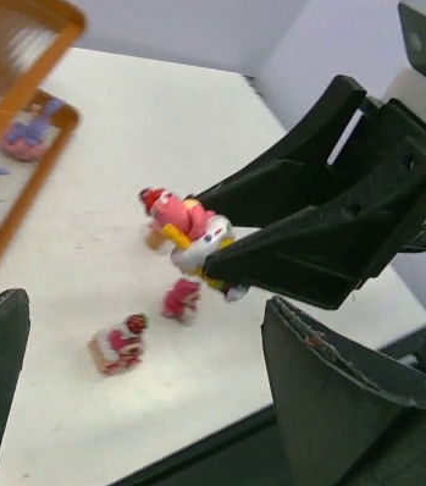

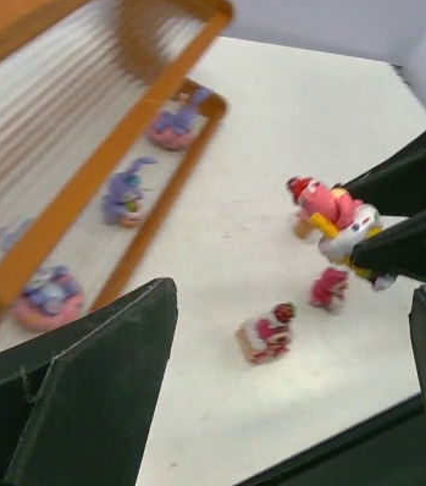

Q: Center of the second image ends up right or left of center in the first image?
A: left
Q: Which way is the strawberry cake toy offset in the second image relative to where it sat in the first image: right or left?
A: right
